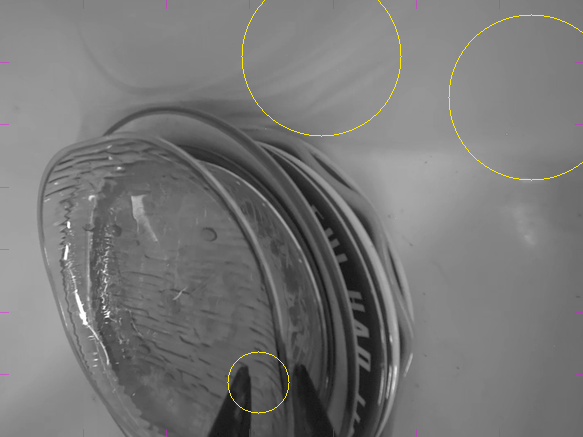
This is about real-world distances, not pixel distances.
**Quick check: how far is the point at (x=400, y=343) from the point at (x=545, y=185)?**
about 8.7 cm

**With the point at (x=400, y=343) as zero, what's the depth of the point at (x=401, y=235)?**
about 3.1 cm

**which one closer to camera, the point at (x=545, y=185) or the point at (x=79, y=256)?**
the point at (x=545, y=185)

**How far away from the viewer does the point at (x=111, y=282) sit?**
about 15.2 cm

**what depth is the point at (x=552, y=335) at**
about 13.1 cm

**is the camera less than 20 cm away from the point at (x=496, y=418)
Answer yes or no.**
yes

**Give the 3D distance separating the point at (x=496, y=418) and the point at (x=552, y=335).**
about 4.8 cm

